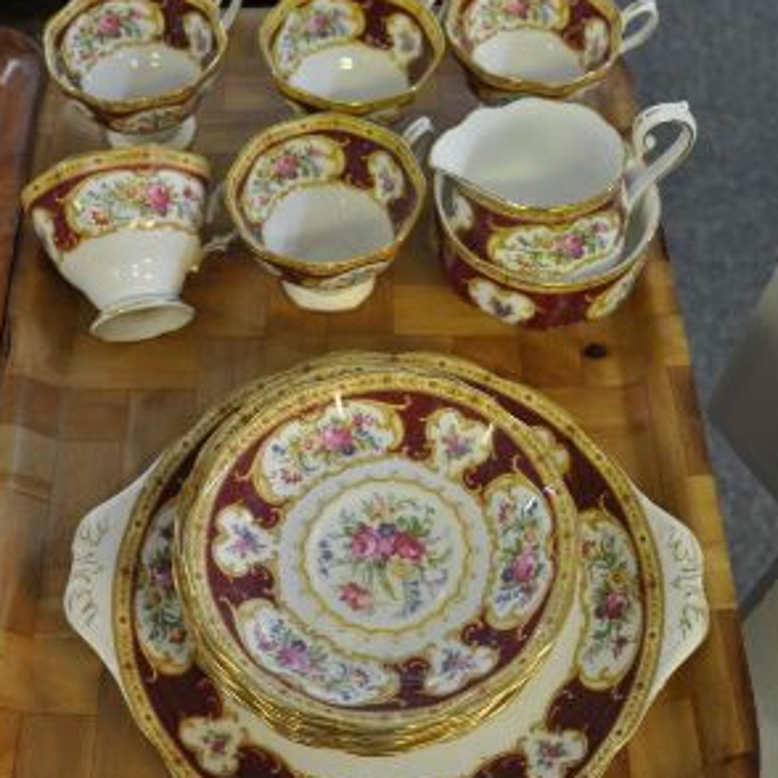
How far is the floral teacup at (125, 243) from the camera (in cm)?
84.1
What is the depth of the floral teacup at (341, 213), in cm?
88.0
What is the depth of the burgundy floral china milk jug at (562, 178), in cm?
86.4
